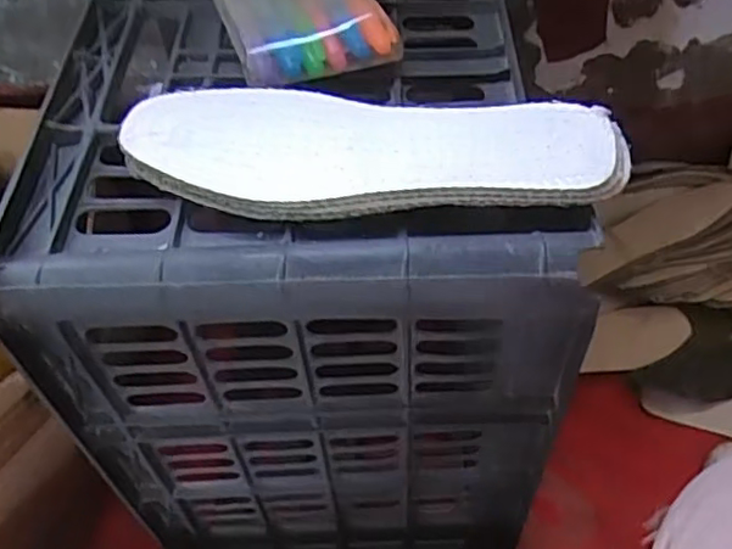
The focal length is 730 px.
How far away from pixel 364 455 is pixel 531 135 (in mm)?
241

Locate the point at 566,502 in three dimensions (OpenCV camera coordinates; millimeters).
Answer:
(192, 217, 697)

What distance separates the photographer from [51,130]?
380 mm

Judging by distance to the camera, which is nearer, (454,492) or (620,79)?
(454,492)

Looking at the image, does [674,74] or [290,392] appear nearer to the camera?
[290,392]

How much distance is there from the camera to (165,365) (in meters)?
0.381

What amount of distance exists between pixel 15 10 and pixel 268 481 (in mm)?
490

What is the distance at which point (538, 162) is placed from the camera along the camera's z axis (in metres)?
0.326

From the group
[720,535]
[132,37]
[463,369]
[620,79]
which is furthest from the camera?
[620,79]

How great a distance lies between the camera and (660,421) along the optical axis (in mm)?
759

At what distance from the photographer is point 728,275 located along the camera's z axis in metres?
0.811

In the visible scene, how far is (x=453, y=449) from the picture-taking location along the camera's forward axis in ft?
1.554

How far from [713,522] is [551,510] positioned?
0.415m

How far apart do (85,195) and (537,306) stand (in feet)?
0.725

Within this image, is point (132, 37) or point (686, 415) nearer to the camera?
point (132, 37)

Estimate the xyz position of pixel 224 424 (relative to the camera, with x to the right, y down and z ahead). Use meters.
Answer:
(-0.080, 0.086, 0.425)

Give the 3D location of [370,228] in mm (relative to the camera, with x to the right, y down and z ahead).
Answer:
(3, -22, 343)

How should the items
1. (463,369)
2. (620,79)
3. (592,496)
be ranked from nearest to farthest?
(463,369)
(592,496)
(620,79)

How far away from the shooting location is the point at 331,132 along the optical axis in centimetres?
36.9

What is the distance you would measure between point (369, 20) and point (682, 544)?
0.307m

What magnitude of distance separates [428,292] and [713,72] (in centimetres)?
64.6

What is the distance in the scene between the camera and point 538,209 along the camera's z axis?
0.329 m

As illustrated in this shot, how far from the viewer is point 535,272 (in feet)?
1.009
